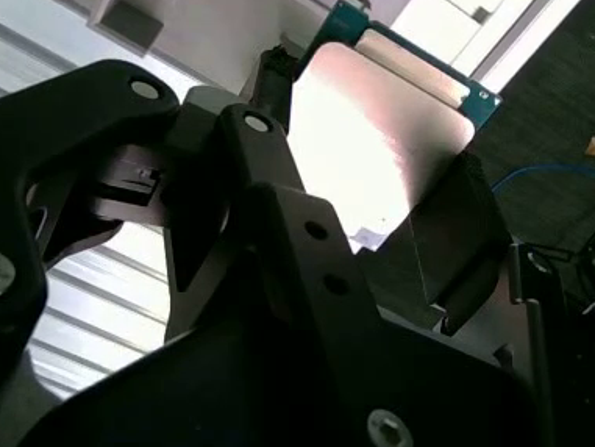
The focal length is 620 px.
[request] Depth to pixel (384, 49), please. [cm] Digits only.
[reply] 15.1
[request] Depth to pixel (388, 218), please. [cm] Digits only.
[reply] 16.2
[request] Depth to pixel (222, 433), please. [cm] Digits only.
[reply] 6.6
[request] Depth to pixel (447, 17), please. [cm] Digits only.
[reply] 34.0
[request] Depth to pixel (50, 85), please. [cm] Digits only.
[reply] 9.6
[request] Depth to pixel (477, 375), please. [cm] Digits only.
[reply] 8.9
